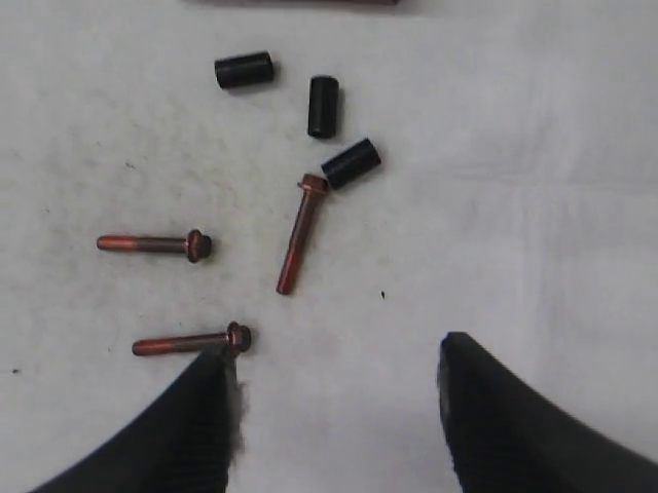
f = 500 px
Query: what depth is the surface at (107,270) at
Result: Approx. 32.2 cm
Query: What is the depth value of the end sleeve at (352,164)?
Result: Approx. 29.8 cm
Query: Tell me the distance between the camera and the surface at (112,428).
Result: Approx. 31.5 cm
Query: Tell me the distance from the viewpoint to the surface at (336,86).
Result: Approx. 30.6 cm
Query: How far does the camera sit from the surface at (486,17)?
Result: Approx. 31.0 cm
